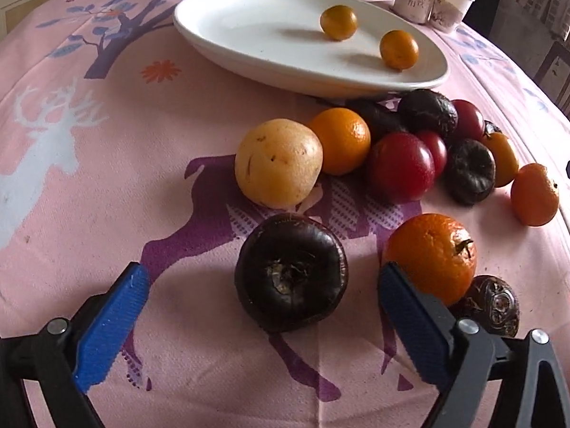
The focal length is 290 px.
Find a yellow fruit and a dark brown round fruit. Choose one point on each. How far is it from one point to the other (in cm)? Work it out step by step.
Yellow fruit: pixel (278, 159), depth: about 12.3 cm
Dark brown round fruit: pixel (291, 273), depth: about 10.1 cm
Difference across the image: about 4.3 cm
Depth difference = 12.3 - 10.1 = 2.2 cm
Straight-line distance = sqrt(difference across the image^2 + depth difference^2) = sqrt(4.3^2 + 2.2^2) = 4.8 cm
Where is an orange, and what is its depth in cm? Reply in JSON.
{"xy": [431, 247], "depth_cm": 10.0}
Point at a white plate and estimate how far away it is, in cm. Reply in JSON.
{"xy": [262, 32], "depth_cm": 25.9}
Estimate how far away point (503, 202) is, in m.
0.163
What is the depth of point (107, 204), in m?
0.138
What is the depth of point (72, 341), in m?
0.060
